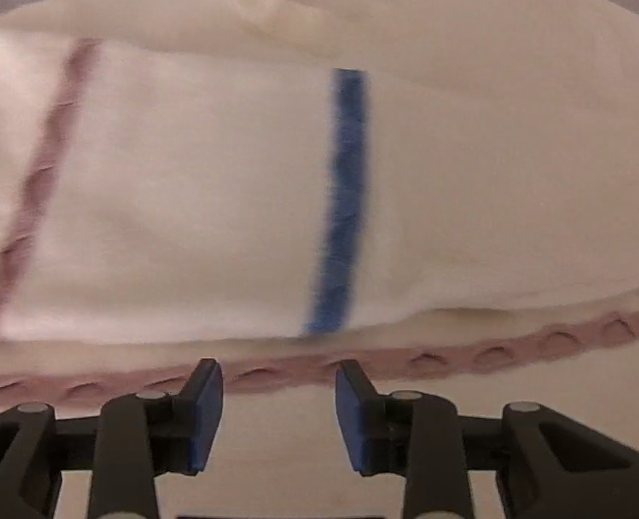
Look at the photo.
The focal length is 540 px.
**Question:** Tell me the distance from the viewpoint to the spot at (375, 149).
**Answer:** 0.252 m

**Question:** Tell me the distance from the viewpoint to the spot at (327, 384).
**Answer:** 0.206 m

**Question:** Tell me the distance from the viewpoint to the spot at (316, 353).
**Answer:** 0.211 m

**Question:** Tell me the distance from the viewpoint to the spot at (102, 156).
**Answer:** 0.232 m

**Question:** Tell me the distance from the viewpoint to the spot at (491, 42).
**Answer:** 0.295 m

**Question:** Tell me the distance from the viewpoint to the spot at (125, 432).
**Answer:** 0.085 m

